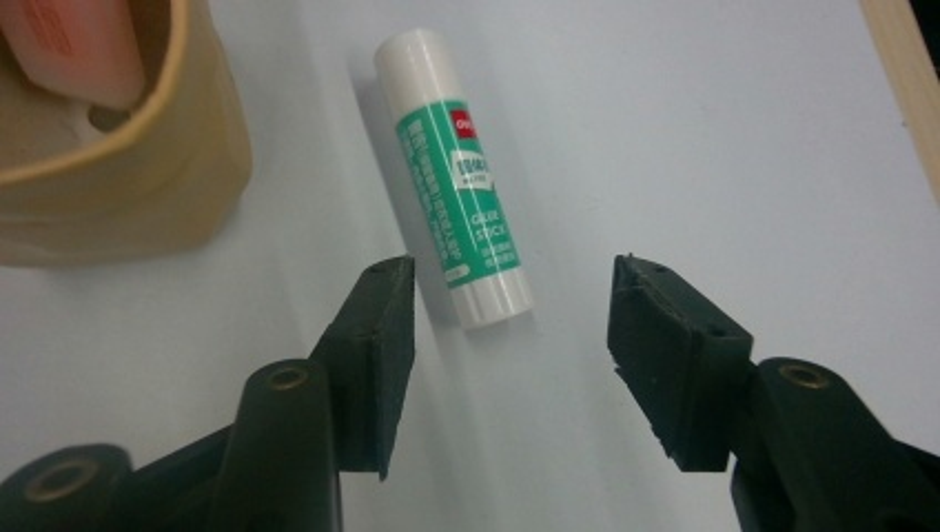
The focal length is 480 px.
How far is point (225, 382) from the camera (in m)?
0.139
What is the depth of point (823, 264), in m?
0.227
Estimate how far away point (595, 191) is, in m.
0.193
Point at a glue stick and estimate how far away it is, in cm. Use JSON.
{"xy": [484, 275], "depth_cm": 14.6}
